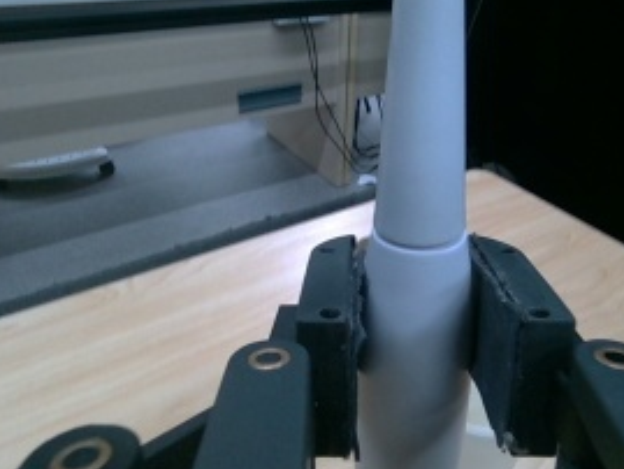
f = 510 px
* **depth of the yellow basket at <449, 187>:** Not in frame
